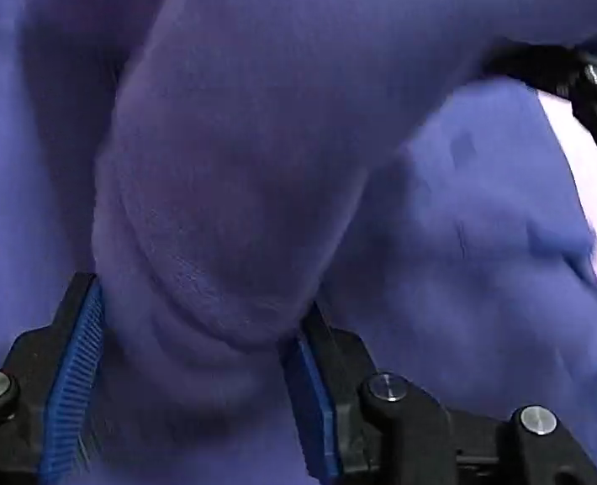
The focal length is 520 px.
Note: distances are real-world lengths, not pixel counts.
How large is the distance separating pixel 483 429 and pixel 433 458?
1.7 centimetres

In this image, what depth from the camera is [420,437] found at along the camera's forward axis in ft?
0.241

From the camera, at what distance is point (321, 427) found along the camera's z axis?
0.081 m

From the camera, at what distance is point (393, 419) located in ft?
0.254

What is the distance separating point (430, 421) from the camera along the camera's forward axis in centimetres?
7.7

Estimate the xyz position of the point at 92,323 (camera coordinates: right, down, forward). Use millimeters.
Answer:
(-42, 18, 102)

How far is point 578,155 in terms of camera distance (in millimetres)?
395

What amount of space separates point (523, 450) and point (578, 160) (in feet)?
1.280

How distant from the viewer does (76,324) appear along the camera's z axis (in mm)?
94

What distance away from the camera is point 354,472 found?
0.073 metres

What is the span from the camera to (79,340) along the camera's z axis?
3.61 inches

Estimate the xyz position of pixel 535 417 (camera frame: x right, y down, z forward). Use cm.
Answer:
(4.1, 3.0, 7.9)

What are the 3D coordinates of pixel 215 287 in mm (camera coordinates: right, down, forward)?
(-16, 9, 99)

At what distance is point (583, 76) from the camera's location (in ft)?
0.497
